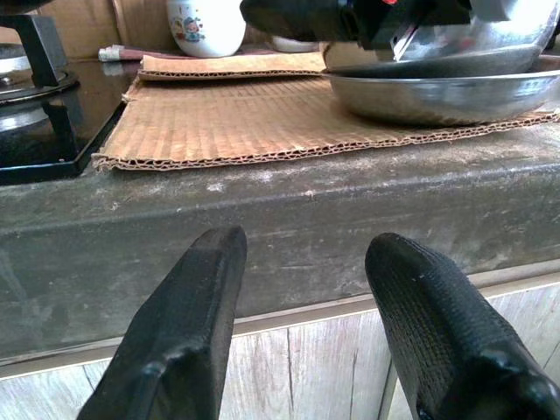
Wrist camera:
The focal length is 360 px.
How far from the camera would you say point column 124, row 218 is?
1: 15.2 cm 2: 29.0 cm
Answer:
1
If I'm looking through this camera, how far away is point column 300, row 143?
1: 11.5 cm 2: 19.2 cm
Answer:
2
Camera-to-point column 177, row 64 range?
1: 61.3 cm 2: 40.4 cm
Answer:
2
Where along the depth axis is point column 332, row 252, counting from the camera?
1: 9.7 cm 2: 5.1 cm 3: 35.7 cm 4: 18.6 cm
Answer:
4
how about point column 247, row 152, is it farther than 10 cm from the camera
1: No 2: Yes
Answer:
2
the depth at point column 525, row 66?
1: 20.2 cm 2: 11.9 cm 3: 34.3 cm 4: 58.2 cm
Answer:
1
What's the range from the camera to point column 176, row 38?
1: 52.1 cm 2: 10.3 cm 3: 30.3 cm 4: 17.7 cm
Answer:
1
